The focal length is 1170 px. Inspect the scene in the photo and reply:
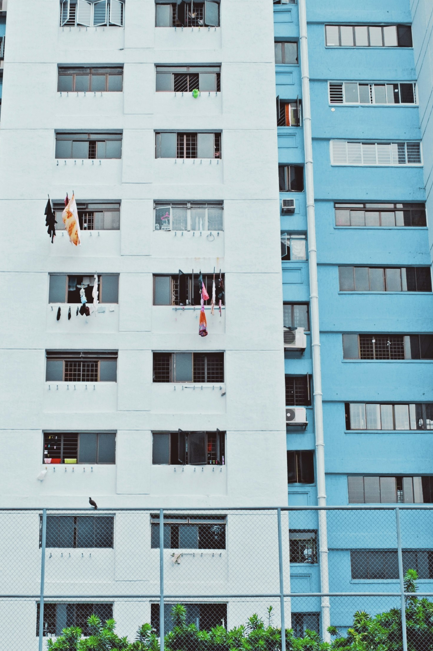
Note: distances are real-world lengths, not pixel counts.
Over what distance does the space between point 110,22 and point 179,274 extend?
7.84m

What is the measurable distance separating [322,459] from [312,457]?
528mm

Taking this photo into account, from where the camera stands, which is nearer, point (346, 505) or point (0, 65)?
point (346, 505)

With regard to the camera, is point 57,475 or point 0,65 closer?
point 57,475

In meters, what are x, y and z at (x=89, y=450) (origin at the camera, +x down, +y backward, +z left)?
(3.09, -28.66, 3.14)

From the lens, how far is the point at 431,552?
2903 cm

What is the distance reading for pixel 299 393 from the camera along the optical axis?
103ft

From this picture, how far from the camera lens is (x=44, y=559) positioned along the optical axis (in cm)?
1738

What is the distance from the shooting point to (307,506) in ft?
66.1

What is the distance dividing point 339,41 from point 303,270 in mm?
7635

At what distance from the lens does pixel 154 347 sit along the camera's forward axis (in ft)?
97.1

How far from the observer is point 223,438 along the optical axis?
2897 cm

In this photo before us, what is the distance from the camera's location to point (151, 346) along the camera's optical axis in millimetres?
29572

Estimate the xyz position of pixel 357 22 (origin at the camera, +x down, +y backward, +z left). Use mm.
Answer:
(-9034, -35571, -4191)

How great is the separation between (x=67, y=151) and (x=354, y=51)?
9427 millimetres

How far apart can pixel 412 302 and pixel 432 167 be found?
387 cm

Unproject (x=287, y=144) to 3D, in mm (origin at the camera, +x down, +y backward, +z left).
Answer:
(-5195, -33954, -2035)

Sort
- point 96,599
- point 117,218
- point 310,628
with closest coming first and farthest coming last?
point 96,599, point 310,628, point 117,218

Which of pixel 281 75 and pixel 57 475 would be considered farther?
pixel 281 75

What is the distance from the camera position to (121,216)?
30755mm

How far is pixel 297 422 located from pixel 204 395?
109 inches

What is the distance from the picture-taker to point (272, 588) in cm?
2459

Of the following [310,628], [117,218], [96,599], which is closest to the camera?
[96,599]
